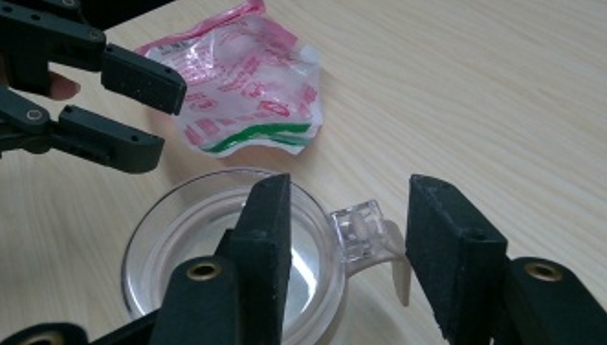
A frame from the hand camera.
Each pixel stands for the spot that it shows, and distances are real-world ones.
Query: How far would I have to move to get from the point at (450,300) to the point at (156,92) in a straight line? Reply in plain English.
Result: Close to 17.2 cm.
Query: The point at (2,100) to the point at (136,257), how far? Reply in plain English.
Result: roughly 8.1 cm
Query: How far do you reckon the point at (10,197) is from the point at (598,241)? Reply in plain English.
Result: Approximately 41.6 cm.
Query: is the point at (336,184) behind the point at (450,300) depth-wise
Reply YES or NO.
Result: YES
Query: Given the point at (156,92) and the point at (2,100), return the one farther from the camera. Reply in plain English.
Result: The point at (156,92) sits farther back.
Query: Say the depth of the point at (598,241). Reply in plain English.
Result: Somewhere near 23.4 cm.
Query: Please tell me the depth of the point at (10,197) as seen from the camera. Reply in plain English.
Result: Close to 31.4 cm.
